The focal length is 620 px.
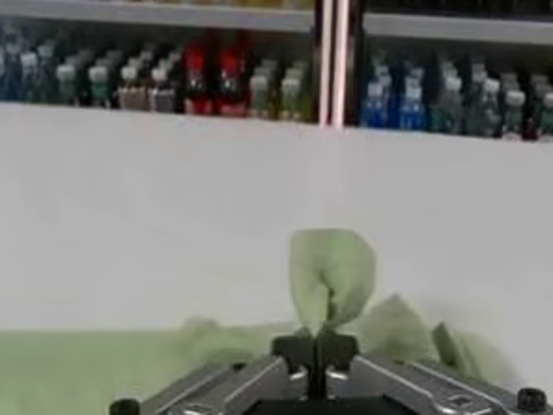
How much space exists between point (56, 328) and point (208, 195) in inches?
5.78

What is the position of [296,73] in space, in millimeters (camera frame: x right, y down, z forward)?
(46, -288, 1373)

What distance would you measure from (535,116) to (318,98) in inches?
18.47

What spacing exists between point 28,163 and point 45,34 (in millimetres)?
1281

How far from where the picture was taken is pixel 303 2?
49.85 inches

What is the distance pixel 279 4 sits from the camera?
129.3 centimetres

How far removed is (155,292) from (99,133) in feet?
0.74

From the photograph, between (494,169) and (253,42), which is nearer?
(494,169)

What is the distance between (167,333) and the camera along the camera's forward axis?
0.959 ft

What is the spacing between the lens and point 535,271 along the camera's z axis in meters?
0.34

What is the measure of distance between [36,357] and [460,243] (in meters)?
0.24

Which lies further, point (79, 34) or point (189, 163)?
point (79, 34)

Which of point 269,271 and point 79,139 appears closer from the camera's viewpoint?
point 269,271

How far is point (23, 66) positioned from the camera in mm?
1428

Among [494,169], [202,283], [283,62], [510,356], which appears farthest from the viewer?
[283,62]

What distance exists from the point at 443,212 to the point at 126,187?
21.2cm

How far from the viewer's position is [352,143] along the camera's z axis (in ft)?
1.63

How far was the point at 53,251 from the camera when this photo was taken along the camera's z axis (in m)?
0.36

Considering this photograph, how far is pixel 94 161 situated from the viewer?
46.4 centimetres

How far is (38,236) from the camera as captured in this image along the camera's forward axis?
375 millimetres

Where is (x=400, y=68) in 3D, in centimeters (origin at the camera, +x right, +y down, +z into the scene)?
(29.7, -32.7, 147.2)

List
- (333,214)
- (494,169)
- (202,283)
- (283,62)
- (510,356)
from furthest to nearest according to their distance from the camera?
(283,62) → (494,169) → (333,214) → (202,283) → (510,356)

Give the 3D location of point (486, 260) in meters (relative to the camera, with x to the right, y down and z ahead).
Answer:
(0.122, 0.031, 0.348)
